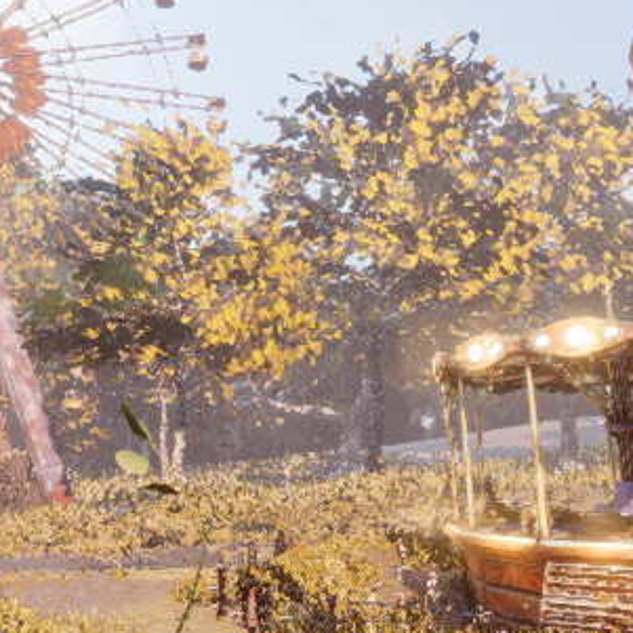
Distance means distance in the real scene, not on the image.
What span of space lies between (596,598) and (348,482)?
103 feet

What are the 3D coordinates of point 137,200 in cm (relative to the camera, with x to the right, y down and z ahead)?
(-872, -562, 3215)

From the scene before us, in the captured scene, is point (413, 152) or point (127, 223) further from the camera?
point (413, 152)

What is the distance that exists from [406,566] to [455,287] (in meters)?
30.7

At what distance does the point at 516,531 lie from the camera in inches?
589

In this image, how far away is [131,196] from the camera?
32.8 metres

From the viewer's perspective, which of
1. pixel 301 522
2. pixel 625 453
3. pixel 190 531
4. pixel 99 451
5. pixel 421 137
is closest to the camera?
pixel 625 453

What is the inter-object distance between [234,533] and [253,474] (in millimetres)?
49582

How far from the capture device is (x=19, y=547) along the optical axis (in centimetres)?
2706

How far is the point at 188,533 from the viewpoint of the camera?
29348mm

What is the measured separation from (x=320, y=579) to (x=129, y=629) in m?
4.57

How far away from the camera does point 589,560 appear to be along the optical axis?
11457 millimetres

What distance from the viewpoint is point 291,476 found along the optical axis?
73.1 m

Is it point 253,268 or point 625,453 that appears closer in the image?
point 625,453

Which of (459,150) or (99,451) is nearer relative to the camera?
(459,150)

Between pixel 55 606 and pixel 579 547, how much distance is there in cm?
1035

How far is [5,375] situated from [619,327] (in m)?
34.6

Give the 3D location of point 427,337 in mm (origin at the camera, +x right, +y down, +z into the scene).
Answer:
(11018, 2056, 68164)

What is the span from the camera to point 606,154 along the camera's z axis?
202ft

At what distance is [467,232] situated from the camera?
42104 mm

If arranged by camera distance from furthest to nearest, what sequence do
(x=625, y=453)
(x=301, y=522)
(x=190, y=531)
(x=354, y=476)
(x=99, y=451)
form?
(x=99, y=451) > (x=354, y=476) > (x=301, y=522) > (x=190, y=531) > (x=625, y=453)

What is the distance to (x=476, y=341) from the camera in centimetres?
1350

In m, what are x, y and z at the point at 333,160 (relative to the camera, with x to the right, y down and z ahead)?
(1.05, -10.64, 45.90)
